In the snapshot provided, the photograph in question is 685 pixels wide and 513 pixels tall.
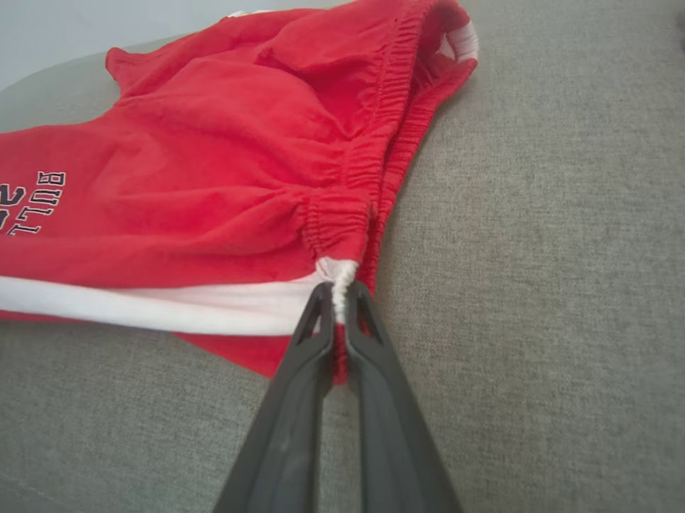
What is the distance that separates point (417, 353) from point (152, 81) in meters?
0.248

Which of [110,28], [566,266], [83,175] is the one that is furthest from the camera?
[110,28]

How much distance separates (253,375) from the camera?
12.6cm

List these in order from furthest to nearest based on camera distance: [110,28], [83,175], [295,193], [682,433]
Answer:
[110,28] → [83,175] → [295,193] → [682,433]

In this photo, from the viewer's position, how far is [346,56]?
16.8 centimetres

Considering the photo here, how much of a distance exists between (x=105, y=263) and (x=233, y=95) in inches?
3.94

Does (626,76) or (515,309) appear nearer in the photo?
(515,309)

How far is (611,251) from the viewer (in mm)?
113

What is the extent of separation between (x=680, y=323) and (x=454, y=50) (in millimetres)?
152

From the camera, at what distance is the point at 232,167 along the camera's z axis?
166mm

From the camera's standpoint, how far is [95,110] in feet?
0.884

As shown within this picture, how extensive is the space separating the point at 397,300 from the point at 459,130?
0.088 m

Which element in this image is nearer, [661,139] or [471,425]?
[471,425]

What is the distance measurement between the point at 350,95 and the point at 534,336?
0.135 meters

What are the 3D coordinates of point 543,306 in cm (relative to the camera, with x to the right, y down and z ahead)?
(6.5, 1.6, 11.0)

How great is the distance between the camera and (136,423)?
5.01 inches

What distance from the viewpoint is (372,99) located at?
0.162 metres

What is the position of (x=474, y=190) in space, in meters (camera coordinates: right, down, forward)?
(0.053, -0.026, 0.138)

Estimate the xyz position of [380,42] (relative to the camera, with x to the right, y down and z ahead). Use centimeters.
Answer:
(1.8, -10.2, 16.4)

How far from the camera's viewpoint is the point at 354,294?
3.94 inches

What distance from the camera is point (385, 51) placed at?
6.34 inches

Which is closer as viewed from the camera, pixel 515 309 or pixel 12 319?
pixel 515 309

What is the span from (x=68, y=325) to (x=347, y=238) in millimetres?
139
